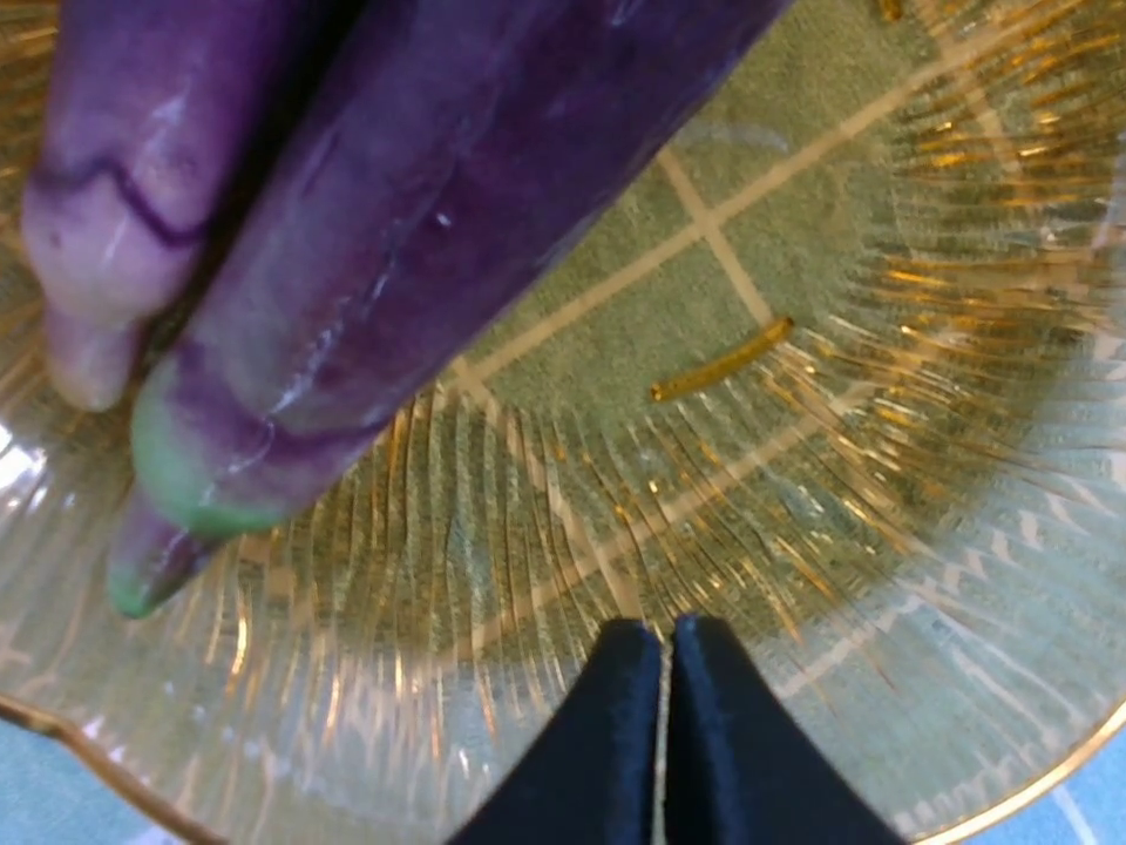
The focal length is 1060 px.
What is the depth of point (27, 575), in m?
0.162
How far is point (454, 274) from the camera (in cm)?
14.5
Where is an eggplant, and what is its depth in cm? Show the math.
Pixel: (496, 109)
Opposite edges: (285, 150), (482, 330)
Apparent size = √((482 − 285)² + (330 − 150)²) = 267 px
Physical size ≈ 3.6 cm
Distance = focal length × physical size ÷ apparent size = 1060 × 3.6 ÷ 267 = 14.3 cm
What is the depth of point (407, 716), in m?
0.187
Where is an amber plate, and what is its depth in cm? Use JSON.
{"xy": [1044, 197], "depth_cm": 18.0}
